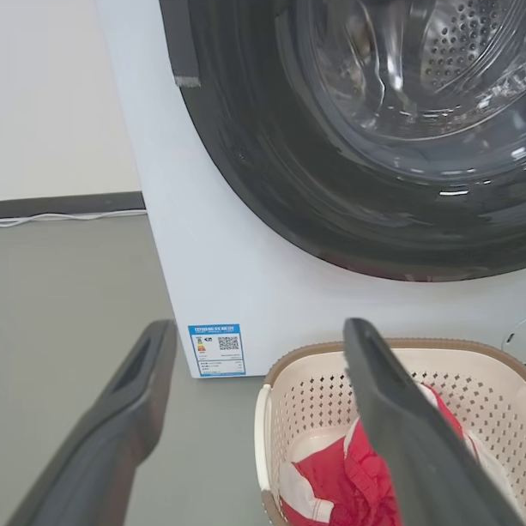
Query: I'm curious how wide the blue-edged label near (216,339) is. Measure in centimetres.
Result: around 6.6 cm
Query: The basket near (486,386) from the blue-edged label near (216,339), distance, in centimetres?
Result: around 34.2 cm
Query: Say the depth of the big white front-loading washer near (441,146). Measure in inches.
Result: around 16.0 in
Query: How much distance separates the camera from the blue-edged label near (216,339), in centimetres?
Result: around 56.5 cm
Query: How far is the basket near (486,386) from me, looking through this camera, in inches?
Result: around 19.5 in
